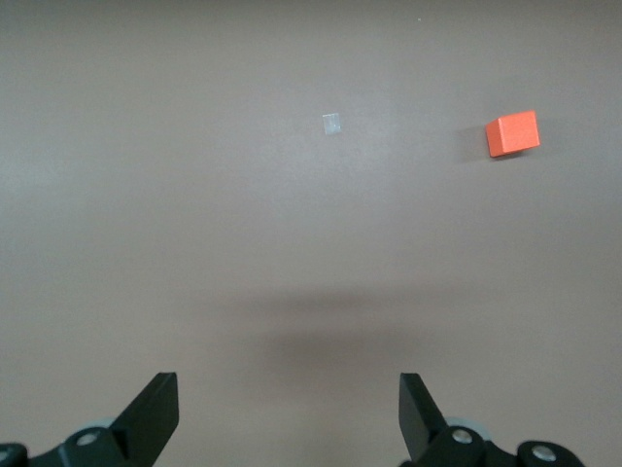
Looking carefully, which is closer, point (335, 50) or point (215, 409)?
point (335, 50)

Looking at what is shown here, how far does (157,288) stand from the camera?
0.61 m

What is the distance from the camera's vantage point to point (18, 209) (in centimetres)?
61.3

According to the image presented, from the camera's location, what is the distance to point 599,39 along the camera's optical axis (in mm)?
529

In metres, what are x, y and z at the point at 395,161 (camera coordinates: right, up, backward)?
(0.121, 0.114, -0.564)

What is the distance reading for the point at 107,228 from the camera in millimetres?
606

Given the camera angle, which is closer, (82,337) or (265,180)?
(265,180)

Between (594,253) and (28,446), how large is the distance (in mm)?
977

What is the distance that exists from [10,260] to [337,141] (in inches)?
22.62

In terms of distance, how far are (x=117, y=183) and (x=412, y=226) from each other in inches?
18.48

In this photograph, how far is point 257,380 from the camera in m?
0.61

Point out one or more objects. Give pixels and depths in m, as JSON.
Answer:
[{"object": "orange cube", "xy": [512, 132], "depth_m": 0.512}]

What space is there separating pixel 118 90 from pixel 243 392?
0.52m

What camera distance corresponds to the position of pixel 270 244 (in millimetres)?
589

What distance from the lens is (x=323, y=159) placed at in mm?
571

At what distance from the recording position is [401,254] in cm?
57.6

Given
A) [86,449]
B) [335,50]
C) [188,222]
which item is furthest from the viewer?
[188,222]

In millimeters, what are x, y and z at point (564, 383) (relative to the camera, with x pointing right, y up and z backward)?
(386, -225, -577)
